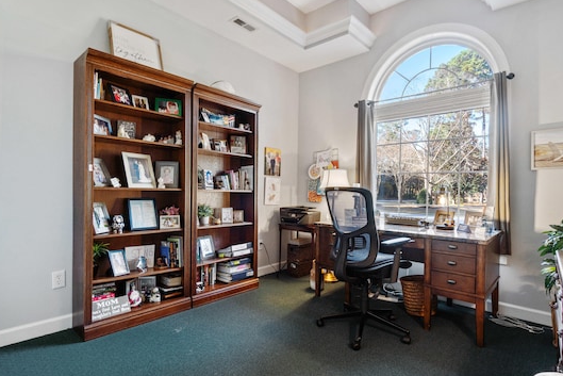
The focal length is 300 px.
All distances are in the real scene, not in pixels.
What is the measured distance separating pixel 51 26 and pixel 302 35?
2391 mm

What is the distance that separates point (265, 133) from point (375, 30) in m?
1.81

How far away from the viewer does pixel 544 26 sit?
2.43m

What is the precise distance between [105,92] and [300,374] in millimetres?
2521

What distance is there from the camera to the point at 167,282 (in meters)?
2.76

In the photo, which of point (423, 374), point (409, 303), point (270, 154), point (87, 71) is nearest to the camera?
point (423, 374)

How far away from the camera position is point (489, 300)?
2.69 metres

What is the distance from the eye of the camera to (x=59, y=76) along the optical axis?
2.30m

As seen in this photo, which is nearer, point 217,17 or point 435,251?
point 435,251

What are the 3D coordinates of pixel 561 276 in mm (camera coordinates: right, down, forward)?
(1325, 417, 1392)

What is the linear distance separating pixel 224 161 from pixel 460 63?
8.91 feet

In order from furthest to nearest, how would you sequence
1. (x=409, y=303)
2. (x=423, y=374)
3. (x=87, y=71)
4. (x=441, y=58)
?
(x=441, y=58) > (x=409, y=303) > (x=87, y=71) > (x=423, y=374)

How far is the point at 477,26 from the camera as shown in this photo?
279cm

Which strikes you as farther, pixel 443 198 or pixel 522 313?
pixel 443 198

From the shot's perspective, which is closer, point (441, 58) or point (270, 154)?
point (441, 58)

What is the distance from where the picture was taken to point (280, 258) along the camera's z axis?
157 inches

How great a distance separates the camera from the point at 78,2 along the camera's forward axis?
2372 millimetres

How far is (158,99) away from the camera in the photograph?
2760mm

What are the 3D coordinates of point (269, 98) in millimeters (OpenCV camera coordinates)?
(-149, -1177, 3926)

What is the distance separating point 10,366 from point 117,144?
1621 millimetres

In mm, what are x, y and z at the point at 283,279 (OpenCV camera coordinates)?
(31, 1097, 3662)

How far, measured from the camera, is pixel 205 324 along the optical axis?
2476 mm

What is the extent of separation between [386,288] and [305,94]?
2.72m
